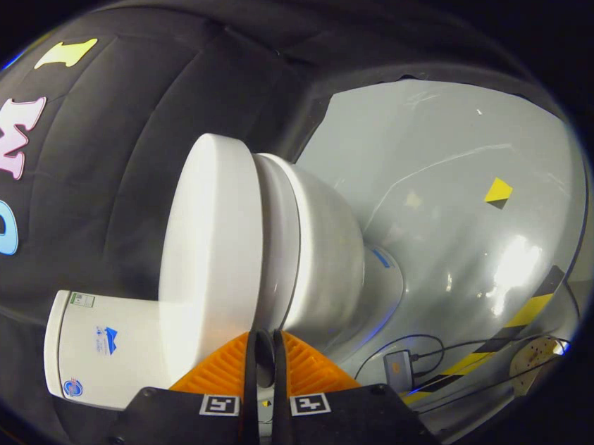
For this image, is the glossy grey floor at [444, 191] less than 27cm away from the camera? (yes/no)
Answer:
no
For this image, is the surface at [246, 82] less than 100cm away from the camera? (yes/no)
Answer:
yes
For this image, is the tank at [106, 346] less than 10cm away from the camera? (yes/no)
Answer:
no
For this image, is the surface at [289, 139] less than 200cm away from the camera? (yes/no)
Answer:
yes
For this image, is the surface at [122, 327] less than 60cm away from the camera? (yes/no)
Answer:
yes
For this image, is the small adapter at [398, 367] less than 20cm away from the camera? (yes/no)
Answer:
no
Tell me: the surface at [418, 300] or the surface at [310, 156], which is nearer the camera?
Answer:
surface at [418, 300]
